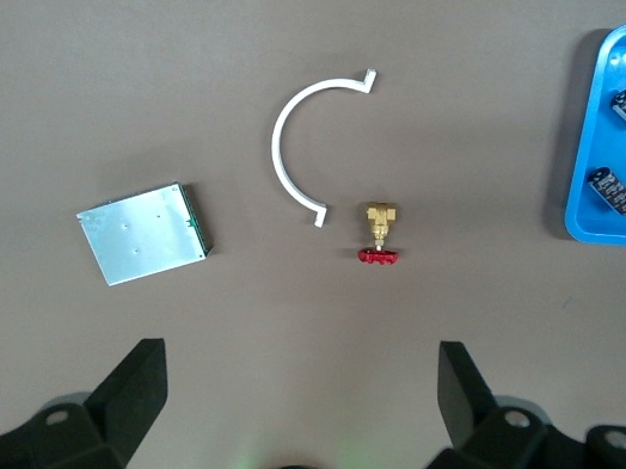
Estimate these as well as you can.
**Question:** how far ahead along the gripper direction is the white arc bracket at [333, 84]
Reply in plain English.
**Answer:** The forward offset of the white arc bracket at [333, 84] from the gripper's fingertips along the gripper's pointing direction is 38.4 cm.

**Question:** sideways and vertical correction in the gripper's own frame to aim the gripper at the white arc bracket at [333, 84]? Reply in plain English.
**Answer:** The sideways and vertical offset from the gripper's axis to the white arc bracket at [333, 84] is 1.3 cm to the right and 15.3 cm up.

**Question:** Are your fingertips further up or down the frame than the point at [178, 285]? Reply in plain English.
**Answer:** The fingertips are further down in the frame.

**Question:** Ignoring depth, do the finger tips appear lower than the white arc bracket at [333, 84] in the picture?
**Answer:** Yes.

